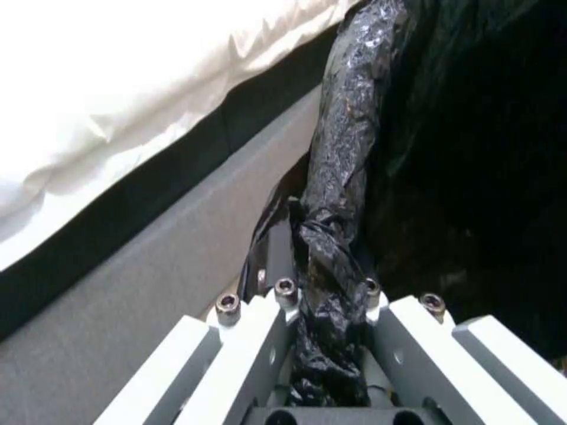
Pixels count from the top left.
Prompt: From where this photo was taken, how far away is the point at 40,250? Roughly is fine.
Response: 0.33 meters

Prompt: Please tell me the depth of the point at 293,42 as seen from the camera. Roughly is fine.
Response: 0.62 meters

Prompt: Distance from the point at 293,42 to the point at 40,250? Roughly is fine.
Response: 0.52 meters

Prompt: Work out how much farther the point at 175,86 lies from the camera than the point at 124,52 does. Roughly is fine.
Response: 0.07 meters

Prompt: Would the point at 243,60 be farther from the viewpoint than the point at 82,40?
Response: Yes

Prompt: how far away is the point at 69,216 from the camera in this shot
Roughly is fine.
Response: 0.29 meters

